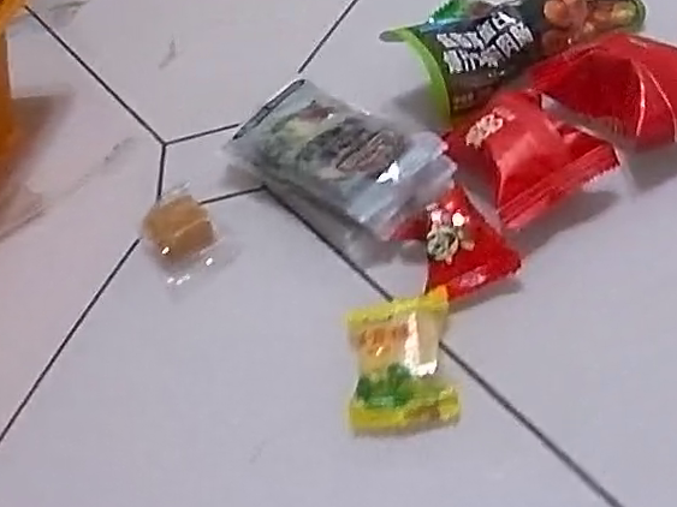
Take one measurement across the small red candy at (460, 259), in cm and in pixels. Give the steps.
Real span ≈ 3.1 cm
Endpoints: (422, 214), (484, 287)
Apparent span = sqrt((484 - 422)^2 + (287 - 214)^2) = 96 px
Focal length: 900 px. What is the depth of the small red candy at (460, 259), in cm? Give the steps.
Depth = focal length * real span / apparent span = 900 * 3.1 / 96 = 29.1 cm
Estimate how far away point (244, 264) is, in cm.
32.0
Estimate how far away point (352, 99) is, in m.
0.370
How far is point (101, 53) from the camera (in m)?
0.444
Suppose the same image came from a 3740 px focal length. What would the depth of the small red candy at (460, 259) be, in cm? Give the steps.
Depth = focal length * real span / apparent span = 3740 * 3.1 / 96 = 120.8 cm
